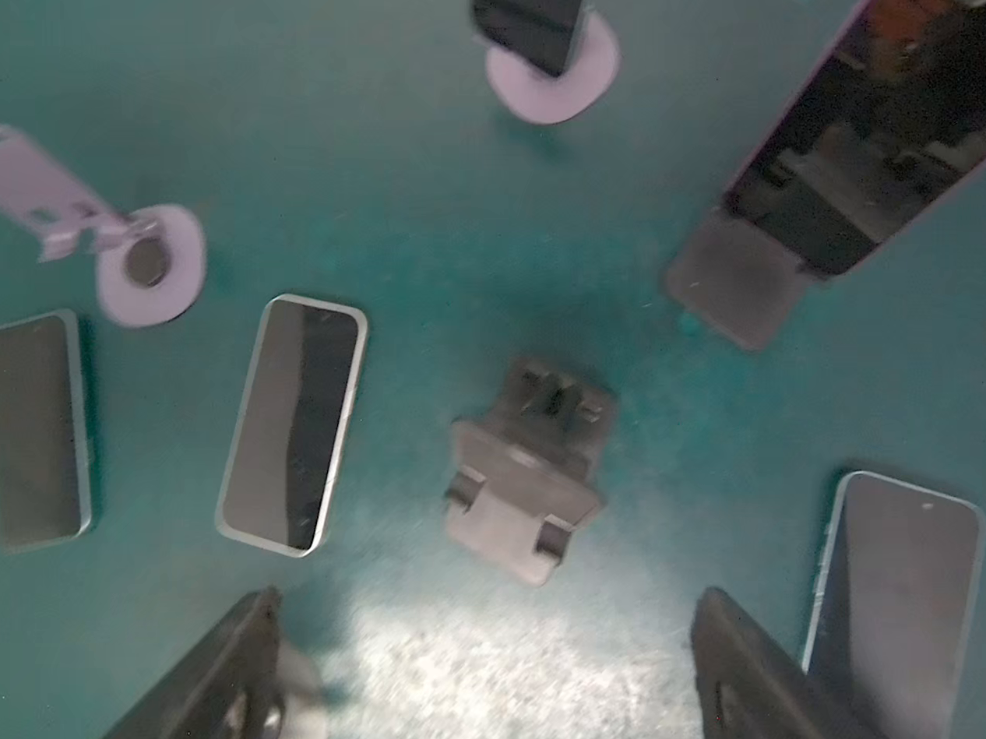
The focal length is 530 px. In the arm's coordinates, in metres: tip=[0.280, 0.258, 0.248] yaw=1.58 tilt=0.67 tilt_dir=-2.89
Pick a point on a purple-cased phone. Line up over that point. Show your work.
Purple-cased phone: at (958, 74)
Spot straight below the gripper: (540, 502)
Error right in the image ≈ 0.157 m
Error up in the image ≈ 0.149 m
Image right, in the arm's axes = (cos(yaw), sin(yaw)) = (cos(1.58), sin(1.58)) = (-0.009, 1.000)
Image up, in the arm's axes = (-sin(yaw), cos(yaw)) = (-1.000, -0.009)
Move = error right × image right + error up × image up = 0.157 × (-0.009, 1.000) + 0.149 × (-1.000, -0.009) = (-0.150, 0.156) m
Target = tip + move = (0.280, 0.258) + (-0.150, 0.156) = (0.130, 0.414) m
Distance to move = √((-0.150)² + 0.156²) = 0.216 m
Lined up before moving (within 0.02 m)? 0.216 ≥ 0.02, so no
